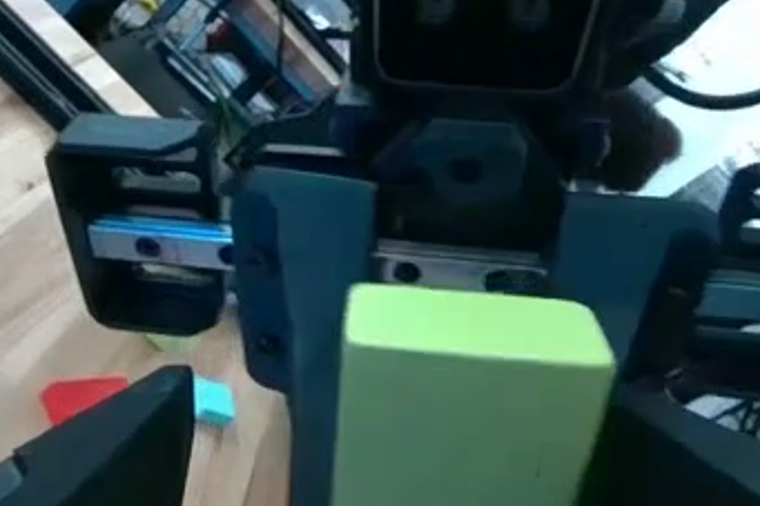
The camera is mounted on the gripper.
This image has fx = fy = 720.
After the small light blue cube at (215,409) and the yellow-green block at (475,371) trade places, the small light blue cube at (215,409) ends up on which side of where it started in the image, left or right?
right

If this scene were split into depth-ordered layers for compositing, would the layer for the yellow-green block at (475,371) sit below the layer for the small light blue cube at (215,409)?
no

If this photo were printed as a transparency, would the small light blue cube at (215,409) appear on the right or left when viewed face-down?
right

